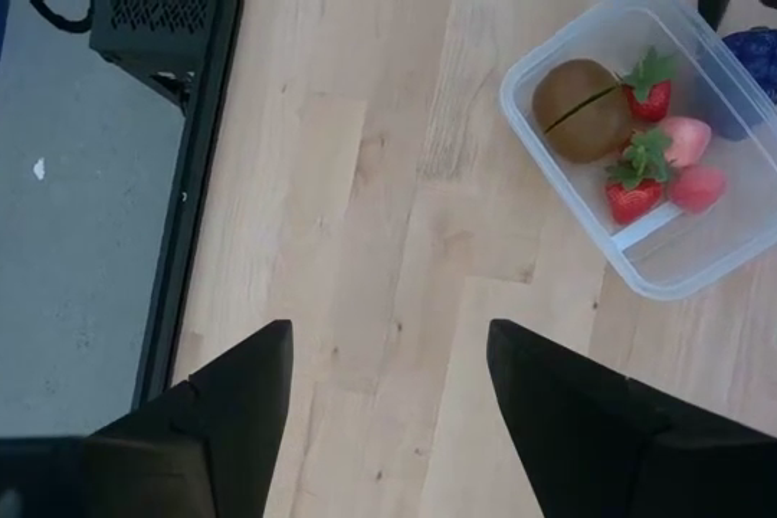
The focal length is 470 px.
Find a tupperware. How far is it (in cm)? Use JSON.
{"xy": [738, 246], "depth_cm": 26.6}
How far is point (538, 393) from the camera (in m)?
0.083
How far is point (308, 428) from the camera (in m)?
0.350
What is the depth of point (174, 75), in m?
0.753
